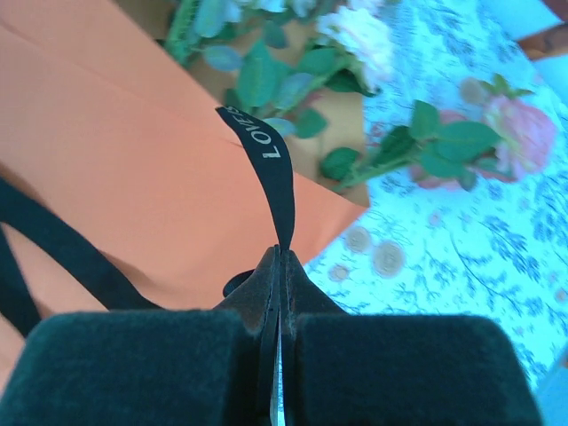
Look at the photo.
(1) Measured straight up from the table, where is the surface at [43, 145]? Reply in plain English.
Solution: The surface at [43, 145] is 4.3 centimetres above the table.
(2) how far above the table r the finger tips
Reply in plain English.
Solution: The fingertips are 17.8 centimetres off the table.
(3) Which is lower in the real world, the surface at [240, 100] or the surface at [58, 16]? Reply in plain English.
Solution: The one that's lower is the surface at [240, 100].
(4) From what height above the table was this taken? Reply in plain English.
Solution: The lens's height over the table is 32.2 centimetres.
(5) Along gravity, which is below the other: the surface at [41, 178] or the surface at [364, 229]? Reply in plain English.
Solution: The one that's lower is the surface at [364, 229].
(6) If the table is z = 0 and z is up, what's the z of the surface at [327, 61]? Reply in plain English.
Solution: Measured up from the table, the surface at [327, 61] is at 3.1 centimetres.
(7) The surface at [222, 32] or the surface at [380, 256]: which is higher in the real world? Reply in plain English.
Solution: Of the surface at [222, 32] and the surface at [380, 256], the surface at [222, 32] is higher.
